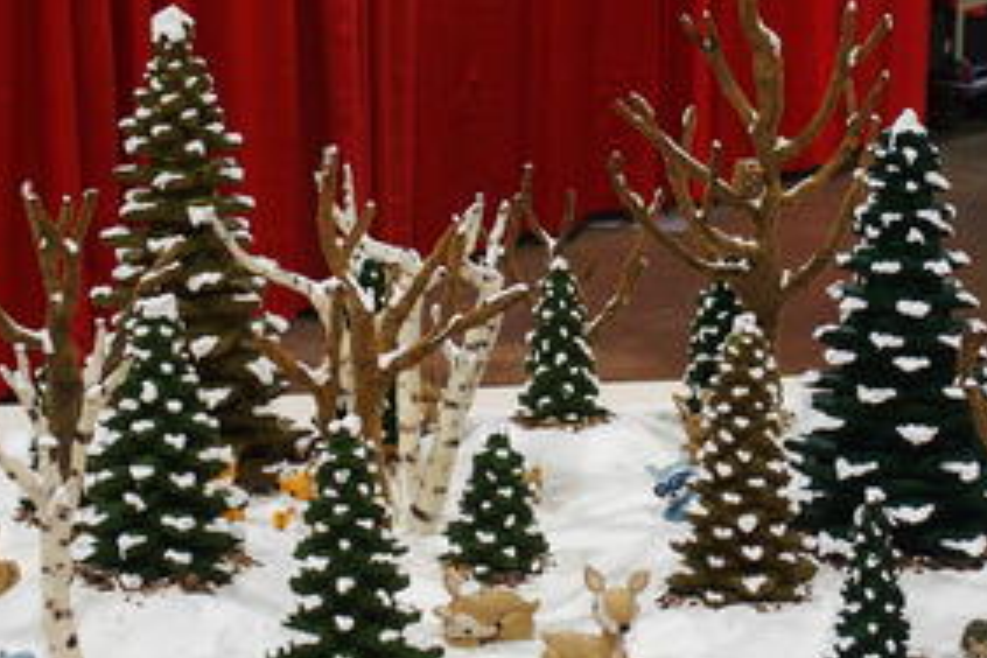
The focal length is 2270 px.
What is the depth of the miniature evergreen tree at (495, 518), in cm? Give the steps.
Edge pixels: (495, 431), (495, 586)
Physical size ≈ 12.4 cm
Size in pixels = 586 - 431 = 155 px
Depth = focal length × physical size / size in pixels = 2270 × 12.4 / 155 = 181.6 cm
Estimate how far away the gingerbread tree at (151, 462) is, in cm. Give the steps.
Edge pixels: (159, 295), (157, 591)
Physical size ≈ 23.8 cm
Size in pixels = √((159 - 157)² + (591 - 295)²) = 296 px
Depth = focal length × physical size / size in pixels = 2270 × 23.8 / 296 = 182.5 cm
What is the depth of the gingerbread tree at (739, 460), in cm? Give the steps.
Edge pixels: (754, 316), (694, 605)
Physical size ≈ 23.2 cm
Size in pixels = √((754 - 694)² + (605 - 316)²) = 295 px
Depth = focal length × physical size / size in pixels = 2270 × 23.2 / 295 = 178.5 cm
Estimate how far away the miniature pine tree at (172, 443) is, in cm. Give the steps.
Edge pixels: (152, 295), (165, 589)
Physical size ≈ 23.7 cm
Size in pixels = √((165 - 152)² + (589 - 295)²) = 294 px
Depth = focal length × physical size / size in pixels = 2270 × 23.7 / 294 = 183.0 cm
